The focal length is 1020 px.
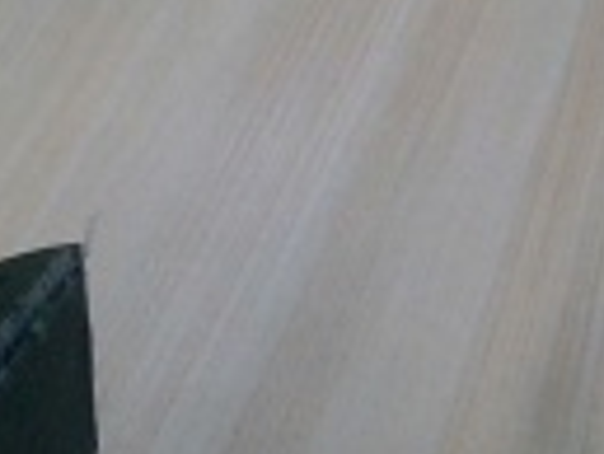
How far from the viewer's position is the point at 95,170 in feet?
0.617

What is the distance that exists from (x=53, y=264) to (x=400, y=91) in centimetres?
11.4

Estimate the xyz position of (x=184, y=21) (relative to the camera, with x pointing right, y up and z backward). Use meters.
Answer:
(-0.023, 0.042, -0.208)

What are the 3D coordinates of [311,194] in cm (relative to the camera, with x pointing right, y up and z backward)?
(0.2, 0.6, -18.2)

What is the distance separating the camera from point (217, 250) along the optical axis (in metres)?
0.177

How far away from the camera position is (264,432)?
158mm

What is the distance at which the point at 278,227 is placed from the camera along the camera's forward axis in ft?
0.587

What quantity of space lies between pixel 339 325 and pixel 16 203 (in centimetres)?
6.3

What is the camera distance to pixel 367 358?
163mm

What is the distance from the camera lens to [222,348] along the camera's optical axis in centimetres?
16.6

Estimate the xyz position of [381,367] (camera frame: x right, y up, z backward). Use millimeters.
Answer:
(13, -23, -162)

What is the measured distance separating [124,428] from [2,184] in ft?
0.181

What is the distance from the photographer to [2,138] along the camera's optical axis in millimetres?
194

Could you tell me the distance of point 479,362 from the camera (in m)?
0.162

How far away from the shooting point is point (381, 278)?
17.1 cm
